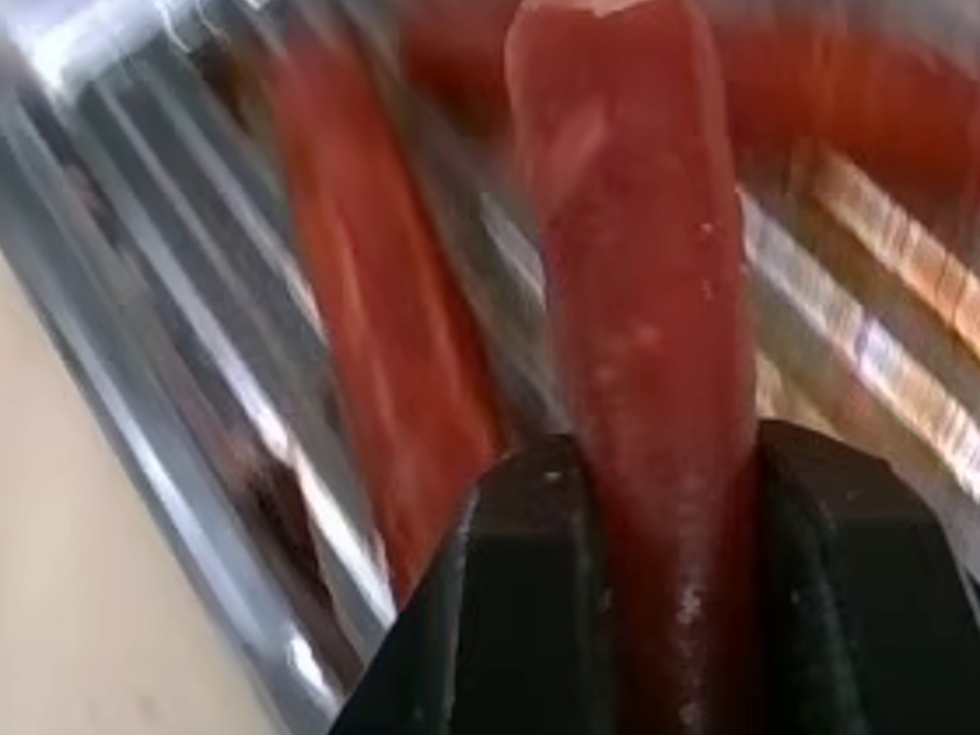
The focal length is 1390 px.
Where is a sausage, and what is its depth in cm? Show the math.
Position in the image: (425, 428)
Edges: (322, 324), (458, 290)
Apparent span = sqrt((458 - 322)**2 + (324 - 290)**2) = 140 px
Physical span ~ 1.6 cm
Depth = focal length * physical span / apparent span = 1390 * 1.6 / 140 = 15.9 cm
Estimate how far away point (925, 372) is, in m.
0.16
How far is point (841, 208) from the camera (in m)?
0.17
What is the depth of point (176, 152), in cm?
19.4
